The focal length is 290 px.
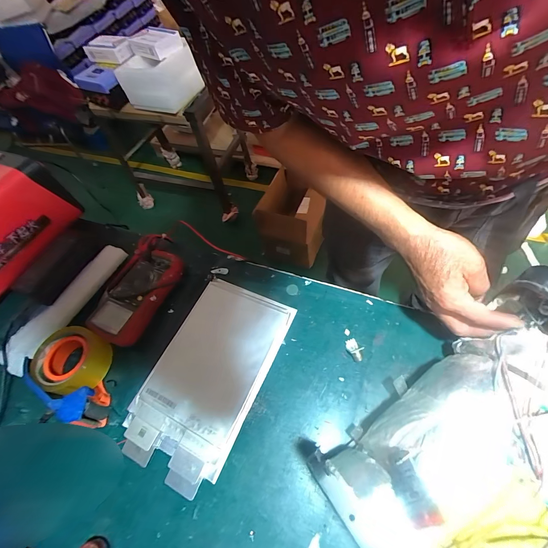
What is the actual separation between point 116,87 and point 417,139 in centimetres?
147.1

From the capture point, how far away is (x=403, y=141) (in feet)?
0.908

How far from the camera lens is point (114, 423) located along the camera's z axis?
421 millimetres

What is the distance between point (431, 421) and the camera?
275mm

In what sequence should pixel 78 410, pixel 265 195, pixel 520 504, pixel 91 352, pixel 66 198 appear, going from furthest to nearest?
1. pixel 265 195
2. pixel 66 198
3. pixel 91 352
4. pixel 78 410
5. pixel 520 504

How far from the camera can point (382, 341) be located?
434 millimetres

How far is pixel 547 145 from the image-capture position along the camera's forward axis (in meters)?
0.226

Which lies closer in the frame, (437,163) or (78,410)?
(437,163)

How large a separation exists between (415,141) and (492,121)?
0.059m

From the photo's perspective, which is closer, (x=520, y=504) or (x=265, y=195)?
(x=520, y=504)

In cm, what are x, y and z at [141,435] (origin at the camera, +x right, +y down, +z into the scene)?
(-17.8, 21.6, 38.5)

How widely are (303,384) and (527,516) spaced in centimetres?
24.8

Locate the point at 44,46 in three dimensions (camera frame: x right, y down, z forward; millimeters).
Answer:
(-1477, -1465, 1848)

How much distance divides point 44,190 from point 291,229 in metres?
0.937

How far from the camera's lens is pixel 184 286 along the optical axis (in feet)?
1.697

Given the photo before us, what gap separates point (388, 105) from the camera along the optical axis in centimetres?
21.8

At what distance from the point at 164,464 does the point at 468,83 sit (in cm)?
50.8

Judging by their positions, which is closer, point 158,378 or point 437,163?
point 437,163

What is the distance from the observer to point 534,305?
32.0 centimetres

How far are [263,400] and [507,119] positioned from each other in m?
0.403

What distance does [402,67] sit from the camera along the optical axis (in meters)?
0.185

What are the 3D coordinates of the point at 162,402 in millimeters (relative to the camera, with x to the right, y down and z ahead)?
(-156, 180, 404)

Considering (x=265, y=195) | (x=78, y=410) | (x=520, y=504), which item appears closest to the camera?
(x=520, y=504)
